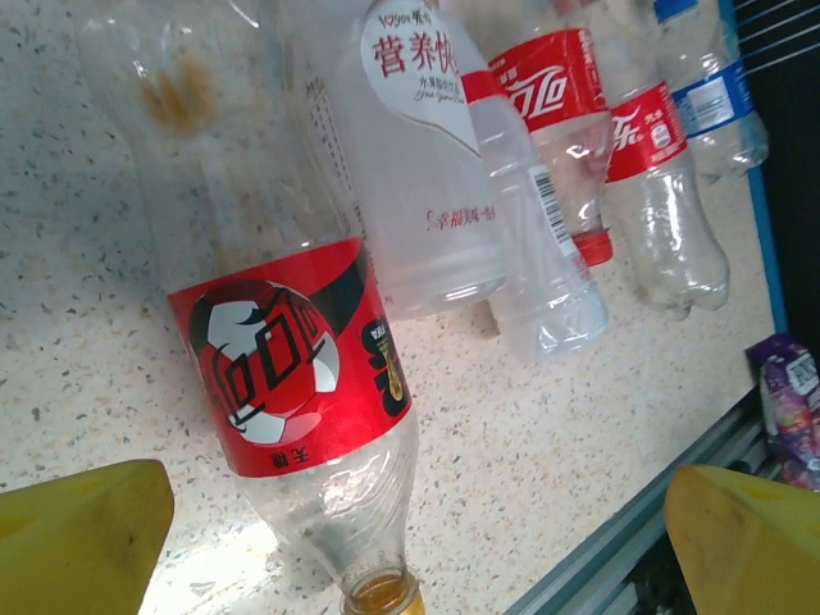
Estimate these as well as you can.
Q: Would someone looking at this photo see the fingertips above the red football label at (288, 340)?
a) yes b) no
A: b
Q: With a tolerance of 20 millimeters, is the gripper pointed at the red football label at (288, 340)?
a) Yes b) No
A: b
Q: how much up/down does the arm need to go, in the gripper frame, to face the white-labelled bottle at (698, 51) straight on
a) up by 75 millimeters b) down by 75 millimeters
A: a
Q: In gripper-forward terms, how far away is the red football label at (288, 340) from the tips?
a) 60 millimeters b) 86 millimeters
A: a
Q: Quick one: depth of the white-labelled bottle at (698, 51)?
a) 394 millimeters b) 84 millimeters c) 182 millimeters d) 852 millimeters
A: a
